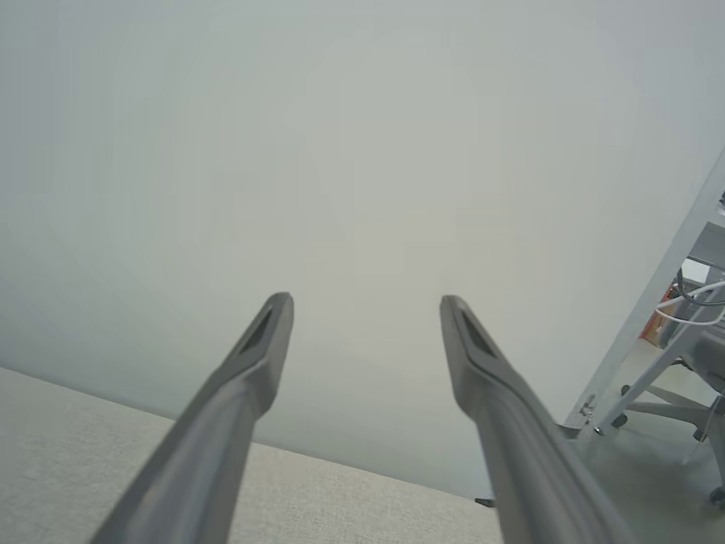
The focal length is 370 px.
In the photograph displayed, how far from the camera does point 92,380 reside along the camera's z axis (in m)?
0.479

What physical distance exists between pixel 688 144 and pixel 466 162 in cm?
21.5

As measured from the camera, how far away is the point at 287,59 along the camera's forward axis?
0.331 m

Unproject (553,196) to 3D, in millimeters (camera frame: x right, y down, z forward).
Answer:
(178, -71, 349)

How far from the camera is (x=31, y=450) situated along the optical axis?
0.295m

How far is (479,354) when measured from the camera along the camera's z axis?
0.082m

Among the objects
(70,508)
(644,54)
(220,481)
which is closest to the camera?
(220,481)

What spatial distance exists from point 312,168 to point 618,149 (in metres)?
0.290

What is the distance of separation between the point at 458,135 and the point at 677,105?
20.4 centimetres

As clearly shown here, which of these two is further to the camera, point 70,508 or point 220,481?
point 70,508

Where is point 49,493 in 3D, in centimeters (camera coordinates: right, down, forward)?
(-24.1, 17.0, 26.9)

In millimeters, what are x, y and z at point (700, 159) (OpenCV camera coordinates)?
(326, -109, 351)

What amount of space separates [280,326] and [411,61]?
319 millimetres

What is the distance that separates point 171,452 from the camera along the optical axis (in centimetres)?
6.0

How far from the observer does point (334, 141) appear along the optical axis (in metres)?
0.348

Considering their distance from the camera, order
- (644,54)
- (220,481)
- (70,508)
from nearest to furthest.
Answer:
(220,481)
(70,508)
(644,54)

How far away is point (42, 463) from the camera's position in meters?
0.289

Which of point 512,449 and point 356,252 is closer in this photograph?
point 512,449

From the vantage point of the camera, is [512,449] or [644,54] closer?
[512,449]

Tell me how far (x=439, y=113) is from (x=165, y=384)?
477mm

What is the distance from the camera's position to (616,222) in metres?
0.370

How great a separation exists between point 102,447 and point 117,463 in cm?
2.5

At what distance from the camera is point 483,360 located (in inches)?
3.18
